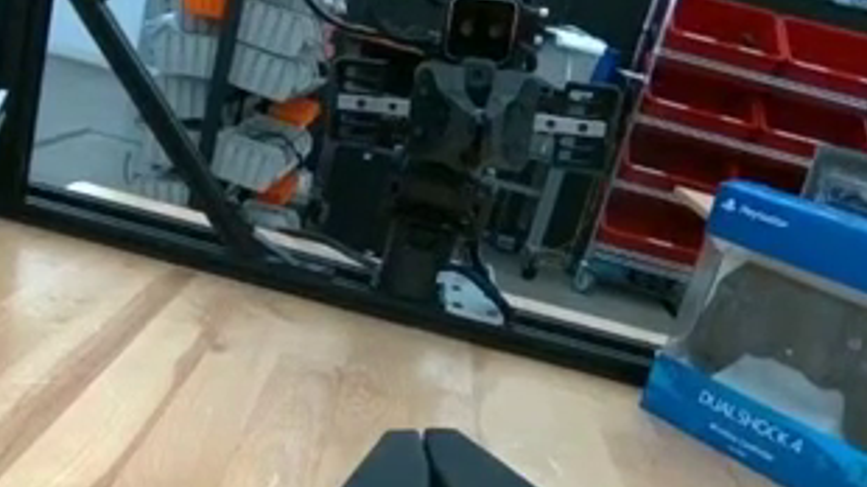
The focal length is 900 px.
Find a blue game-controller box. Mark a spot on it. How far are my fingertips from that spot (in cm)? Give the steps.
Where the fingertips would meet: at (409, 460), depth: about 10.9 cm
Blue game-controller box: at (832, 309), depth: about 59.8 cm
Forward = object depth - fingertip depth = 59.8 - 10.9 = 48.9 cm
Right of the fingertips: about 33.1 cm
Down from the fingertips: about -1.7 cm
Total distance = sqrt(forward^2 + right^2 + down^2) = sqrt(48.9^2 + 33.1^2 + (-1.7)^2) = 59.1 cm
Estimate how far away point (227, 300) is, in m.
0.716
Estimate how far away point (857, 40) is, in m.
4.058
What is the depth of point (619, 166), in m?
4.249
